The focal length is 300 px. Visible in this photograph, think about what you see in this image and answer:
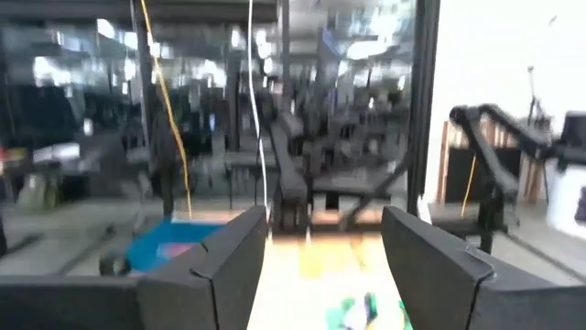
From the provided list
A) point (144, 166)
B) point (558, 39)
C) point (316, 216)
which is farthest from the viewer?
point (558, 39)

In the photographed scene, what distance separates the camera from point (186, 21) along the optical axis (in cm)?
337.2

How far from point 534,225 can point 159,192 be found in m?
3.65

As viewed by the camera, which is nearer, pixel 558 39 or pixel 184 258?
pixel 184 258

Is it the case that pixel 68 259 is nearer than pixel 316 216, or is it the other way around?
pixel 316 216

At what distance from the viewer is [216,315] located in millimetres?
60

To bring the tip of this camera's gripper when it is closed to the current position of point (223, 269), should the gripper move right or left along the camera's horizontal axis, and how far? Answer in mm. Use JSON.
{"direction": "left", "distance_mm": 26}

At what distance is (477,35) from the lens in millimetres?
3190

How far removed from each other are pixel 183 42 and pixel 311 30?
149.3 centimetres

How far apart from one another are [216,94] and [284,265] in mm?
3221

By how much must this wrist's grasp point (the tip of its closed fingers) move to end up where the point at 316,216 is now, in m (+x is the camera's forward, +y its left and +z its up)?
(0.867, -0.057, -0.141)

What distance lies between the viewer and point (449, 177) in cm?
339.0

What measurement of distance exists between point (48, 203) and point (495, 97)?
517.4cm

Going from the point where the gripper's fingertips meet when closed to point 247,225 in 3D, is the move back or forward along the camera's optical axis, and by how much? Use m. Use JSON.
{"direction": "back", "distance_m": 0.023}

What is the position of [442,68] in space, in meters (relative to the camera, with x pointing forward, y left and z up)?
(3.278, -1.636, 1.109)

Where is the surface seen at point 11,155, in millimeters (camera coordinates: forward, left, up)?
(2300, 2230, 98)

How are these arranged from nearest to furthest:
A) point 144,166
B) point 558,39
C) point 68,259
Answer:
point 144,166 < point 68,259 < point 558,39

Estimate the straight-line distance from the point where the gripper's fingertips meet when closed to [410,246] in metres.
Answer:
0.03

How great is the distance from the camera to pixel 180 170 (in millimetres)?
2546

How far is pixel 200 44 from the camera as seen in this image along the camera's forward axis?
343.2 centimetres

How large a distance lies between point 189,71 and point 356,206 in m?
3.27

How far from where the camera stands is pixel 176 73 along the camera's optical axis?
348.8 cm

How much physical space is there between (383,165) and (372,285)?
0.847 ft

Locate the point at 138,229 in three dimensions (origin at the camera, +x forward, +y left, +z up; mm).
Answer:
(2846, 1518, -595)

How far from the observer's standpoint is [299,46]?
3451mm

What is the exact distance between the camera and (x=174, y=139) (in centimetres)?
272.8
